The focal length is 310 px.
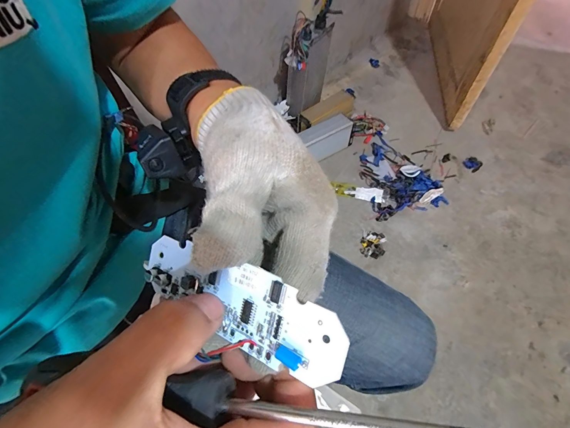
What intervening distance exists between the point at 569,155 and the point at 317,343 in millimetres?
1493

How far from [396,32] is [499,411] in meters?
1.56

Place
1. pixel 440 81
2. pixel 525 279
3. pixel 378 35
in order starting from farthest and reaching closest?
pixel 378 35 > pixel 440 81 > pixel 525 279

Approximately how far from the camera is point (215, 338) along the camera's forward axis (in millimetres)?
140

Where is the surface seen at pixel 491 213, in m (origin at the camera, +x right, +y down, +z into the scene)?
(0.649, 0.000, 0.973)

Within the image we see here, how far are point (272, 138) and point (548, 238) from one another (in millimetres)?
1114

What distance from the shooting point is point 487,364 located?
2.423 feet

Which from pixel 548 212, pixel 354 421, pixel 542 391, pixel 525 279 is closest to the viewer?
pixel 354 421

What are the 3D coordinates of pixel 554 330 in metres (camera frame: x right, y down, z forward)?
(0.663, 0.285, 0.759)

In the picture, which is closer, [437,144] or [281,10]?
[281,10]

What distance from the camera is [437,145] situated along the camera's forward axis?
1.12 m

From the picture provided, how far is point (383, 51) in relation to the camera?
4.760ft

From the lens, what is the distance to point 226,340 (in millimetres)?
140

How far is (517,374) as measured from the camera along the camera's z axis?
723 mm

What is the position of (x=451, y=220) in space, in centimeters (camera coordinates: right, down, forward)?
(51.7, 2.0, 95.8)

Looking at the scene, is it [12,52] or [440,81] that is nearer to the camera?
[12,52]

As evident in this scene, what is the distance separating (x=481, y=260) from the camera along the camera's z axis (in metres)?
0.89

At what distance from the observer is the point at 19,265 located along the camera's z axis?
229 mm

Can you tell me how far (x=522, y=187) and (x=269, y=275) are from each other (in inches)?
48.52

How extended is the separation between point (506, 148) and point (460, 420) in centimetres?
93.4

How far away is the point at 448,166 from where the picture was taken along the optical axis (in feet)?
3.50

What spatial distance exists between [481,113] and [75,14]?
4.517 ft

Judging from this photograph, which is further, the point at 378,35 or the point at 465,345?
the point at 378,35
